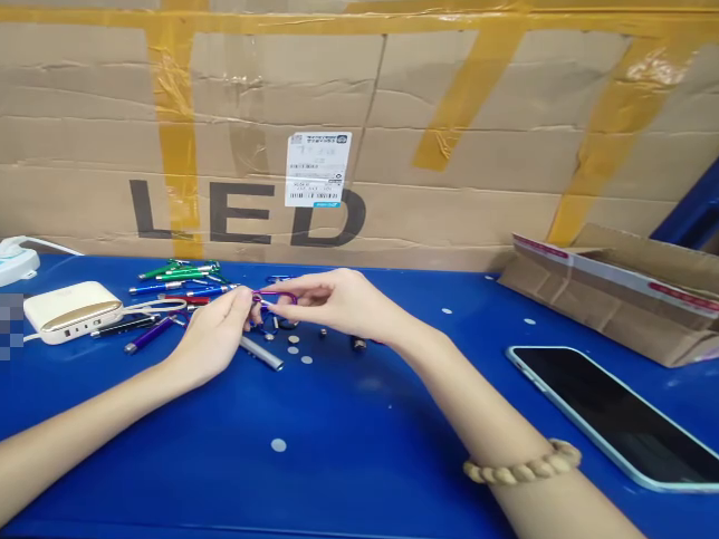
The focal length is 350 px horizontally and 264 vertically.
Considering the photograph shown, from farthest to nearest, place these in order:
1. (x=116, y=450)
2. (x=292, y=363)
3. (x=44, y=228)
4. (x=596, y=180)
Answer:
(x=596, y=180), (x=44, y=228), (x=292, y=363), (x=116, y=450)

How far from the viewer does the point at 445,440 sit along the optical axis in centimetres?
32.0

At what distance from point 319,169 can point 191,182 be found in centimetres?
17.4

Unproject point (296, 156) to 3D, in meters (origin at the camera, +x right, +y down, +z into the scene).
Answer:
(-0.076, -0.188, 0.425)

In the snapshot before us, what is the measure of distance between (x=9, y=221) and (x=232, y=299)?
0.429 m

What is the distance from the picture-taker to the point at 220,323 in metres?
0.282

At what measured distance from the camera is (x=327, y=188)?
0.468 m

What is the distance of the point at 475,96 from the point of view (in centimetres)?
42.3

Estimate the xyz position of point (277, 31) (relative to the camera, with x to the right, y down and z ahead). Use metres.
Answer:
(-0.079, -0.327, 0.326)

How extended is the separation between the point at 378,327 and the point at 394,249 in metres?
0.287

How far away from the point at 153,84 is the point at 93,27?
89 mm

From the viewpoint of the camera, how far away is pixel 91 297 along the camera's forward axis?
1.081ft

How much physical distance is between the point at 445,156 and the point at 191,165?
0.319m

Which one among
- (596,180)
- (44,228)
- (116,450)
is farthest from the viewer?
(596,180)

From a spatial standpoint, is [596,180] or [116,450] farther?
[596,180]

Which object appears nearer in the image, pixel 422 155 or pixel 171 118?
pixel 171 118

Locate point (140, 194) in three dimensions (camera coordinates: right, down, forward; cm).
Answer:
(-29.8, -13.6, 41.5)

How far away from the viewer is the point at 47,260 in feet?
1.398

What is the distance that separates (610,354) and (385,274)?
255 mm

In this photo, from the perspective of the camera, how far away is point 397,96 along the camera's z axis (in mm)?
400

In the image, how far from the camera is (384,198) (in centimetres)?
49.7

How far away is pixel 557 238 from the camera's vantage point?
61.5cm

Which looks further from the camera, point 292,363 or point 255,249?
point 255,249
